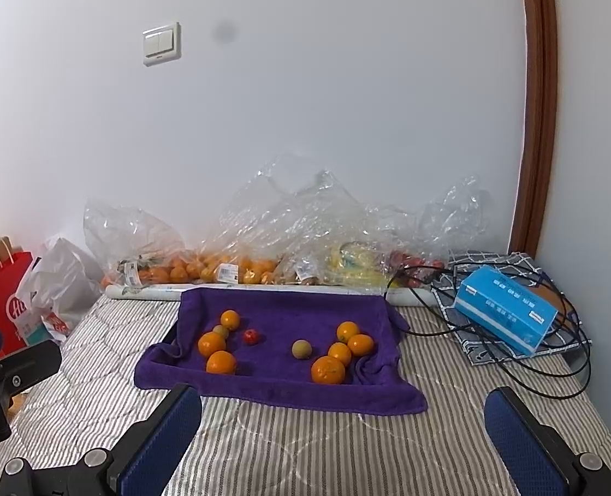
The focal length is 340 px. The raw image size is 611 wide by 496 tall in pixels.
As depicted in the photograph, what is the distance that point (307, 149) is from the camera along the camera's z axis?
661 millimetres

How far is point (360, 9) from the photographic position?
539 millimetres

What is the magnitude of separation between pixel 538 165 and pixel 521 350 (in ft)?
1.389

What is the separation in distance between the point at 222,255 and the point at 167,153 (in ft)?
0.847

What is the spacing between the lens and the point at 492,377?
1.285 feet

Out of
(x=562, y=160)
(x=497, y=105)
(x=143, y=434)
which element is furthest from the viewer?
(x=497, y=105)

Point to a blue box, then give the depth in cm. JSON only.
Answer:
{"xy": [504, 310], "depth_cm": 42.4}

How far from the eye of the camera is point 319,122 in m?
0.639

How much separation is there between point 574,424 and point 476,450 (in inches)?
6.20

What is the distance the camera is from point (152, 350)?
1.448 feet

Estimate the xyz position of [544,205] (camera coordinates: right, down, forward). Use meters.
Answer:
(0.518, -0.111, 0.603)

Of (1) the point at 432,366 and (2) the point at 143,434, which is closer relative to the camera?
(2) the point at 143,434

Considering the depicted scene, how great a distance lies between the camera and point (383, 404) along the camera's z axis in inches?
14.09

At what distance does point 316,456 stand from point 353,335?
0.193 metres

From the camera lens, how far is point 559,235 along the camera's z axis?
55.1 centimetres

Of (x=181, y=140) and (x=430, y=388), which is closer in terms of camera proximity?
(x=430, y=388)

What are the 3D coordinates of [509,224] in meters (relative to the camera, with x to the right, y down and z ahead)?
(0.474, -0.068, 0.689)

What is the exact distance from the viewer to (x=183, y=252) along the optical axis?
727 mm
